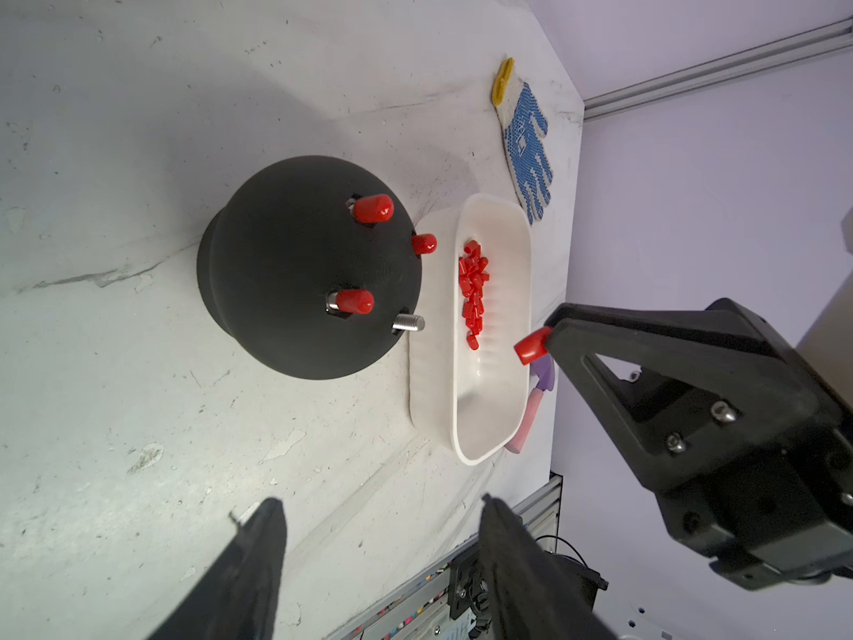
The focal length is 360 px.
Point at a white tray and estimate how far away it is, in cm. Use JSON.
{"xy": [469, 388], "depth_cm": 46.1}
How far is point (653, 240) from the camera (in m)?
0.675
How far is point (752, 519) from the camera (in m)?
0.129
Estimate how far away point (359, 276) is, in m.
0.164
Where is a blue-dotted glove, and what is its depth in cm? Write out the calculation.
Location: (523, 121)
Endpoints: (507, 60), (543, 209)
Size in pixels = √((543 − 507)² + (209 − 60)²) = 153 px
Actual size ≈ 21.7 cm
Distance from the camera = focal length × actual size ÷ size in pixels = 360 × 21.7 ÷ 153 = 51.1 cm
